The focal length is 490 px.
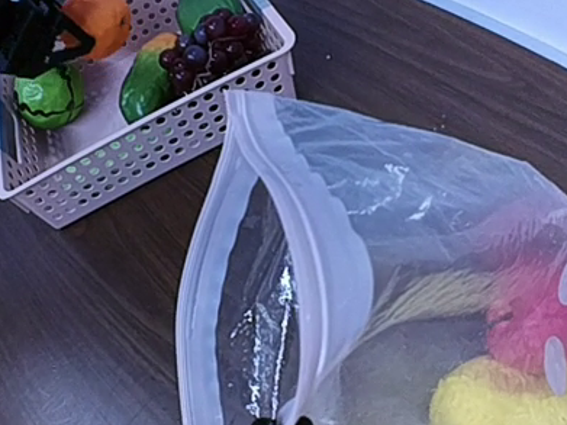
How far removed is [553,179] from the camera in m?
0.374

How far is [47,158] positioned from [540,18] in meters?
0.546

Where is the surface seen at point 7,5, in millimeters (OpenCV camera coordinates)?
(-221, -162, 325)

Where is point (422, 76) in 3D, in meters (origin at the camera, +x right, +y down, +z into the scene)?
(0.136, -0.131, 0.452)

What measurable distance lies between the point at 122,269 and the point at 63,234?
0.275ft

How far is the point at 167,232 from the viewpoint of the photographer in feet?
1.393

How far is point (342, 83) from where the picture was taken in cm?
46.6

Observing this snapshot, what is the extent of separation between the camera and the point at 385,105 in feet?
1.453

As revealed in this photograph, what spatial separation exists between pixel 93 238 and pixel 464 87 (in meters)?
0.378

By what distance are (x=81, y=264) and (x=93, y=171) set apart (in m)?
0.088

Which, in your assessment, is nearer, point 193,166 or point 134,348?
point 134,348

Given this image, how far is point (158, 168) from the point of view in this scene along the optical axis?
44.5 cm

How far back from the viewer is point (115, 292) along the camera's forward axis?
1.333 ft

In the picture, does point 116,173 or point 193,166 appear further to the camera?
point 193,166

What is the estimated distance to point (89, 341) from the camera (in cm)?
38.9

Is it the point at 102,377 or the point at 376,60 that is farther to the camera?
the point at 376,60

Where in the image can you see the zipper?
(312,225)

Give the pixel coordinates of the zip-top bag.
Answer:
(450, 309)

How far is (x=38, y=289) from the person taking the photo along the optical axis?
423mm
